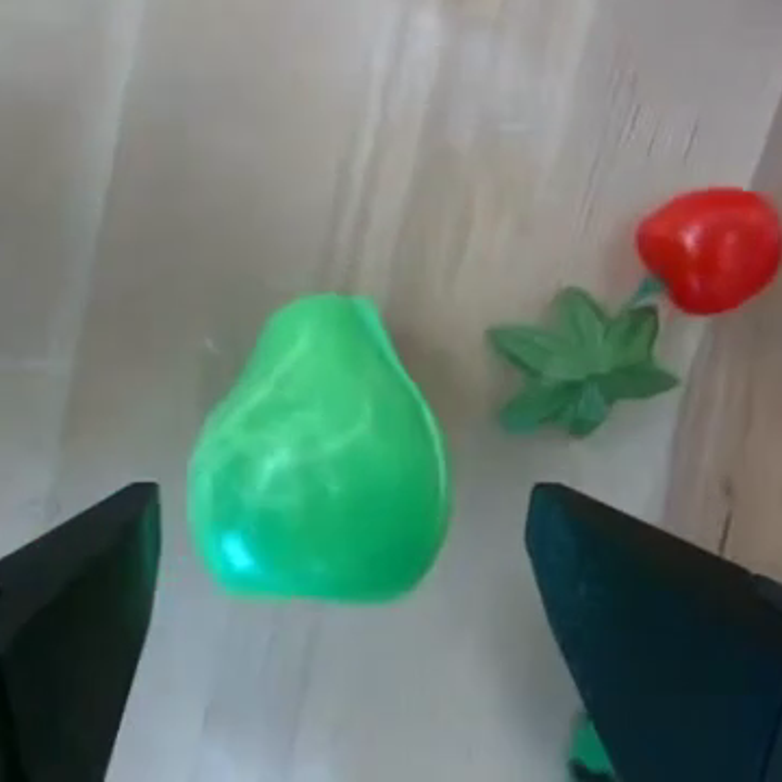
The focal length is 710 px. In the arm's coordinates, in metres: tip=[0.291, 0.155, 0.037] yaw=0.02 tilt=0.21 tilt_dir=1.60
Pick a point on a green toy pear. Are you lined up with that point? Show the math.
Green toy pear: pixel (322, 455)
Where the gripper would land: (359, 509)
Gap right in the picture ≈ -0.007 m
Gap up in the picture ≈ 0.008 m
Picture right, in the arm's axes = (cos(yaw), sin(yaw)) = (cos(0.02), sin(0.02)) = (1.000, 0.020)
Picture up, in the arm's axes = (-sin(yaw), cos(yaw)) = (-0.020, 1.000)
Move = gap right × picture right + gap up × picture up = -0.007 × (1.000, 0.020) + 0.008 × (-0.020, 1.000) = (-0.007, 0.008) m
Goal = tip + move = (0.291, 0.155) + (-0.007, 0.008) = (0.284, 0.163) m
Distance to move = √((-0.007)² + 0.008²) = 0.011 m
Lined up (within 0.02 m)? 0.011 < 0.02, so yes
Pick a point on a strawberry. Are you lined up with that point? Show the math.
Strawberry: pixel (709, 246)
Where the gripper would land: (359, 509)
Gap right in the picture ≈ 0.070 m
Gap up in the picture ≈ 0.044 m
Picture right, in the arm's axes = (cos(yaw), sin(yaw)) = (cos(0.02), sin(0.02)) = (1.000, 0.020)
Picture up, in the arm's axes = (-sin(yaw), cos(yaw)) = (-0.020, 1.000)
Move = gap right × picture right + gap up × picture up = 0.070 × (1.000, 0.020) + 0.044 × (-0.020, 1.000) = (0.069, 0.045) m
Goal = tip + move = (0.291, 0.155) + (0.069, 0.045) = (0.360, 0.200) m
Distance to move = √(0.069² + 0.045²) = 0.082 m
Lined up (within 0.02 m)? 0.082 ≥ 0.02, so no
